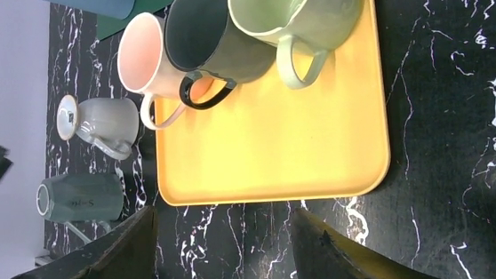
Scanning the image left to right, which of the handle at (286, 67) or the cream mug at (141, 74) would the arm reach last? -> the handle
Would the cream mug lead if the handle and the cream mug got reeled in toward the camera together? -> no
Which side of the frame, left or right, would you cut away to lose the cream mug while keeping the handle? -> left
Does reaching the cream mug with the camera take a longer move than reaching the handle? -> yes
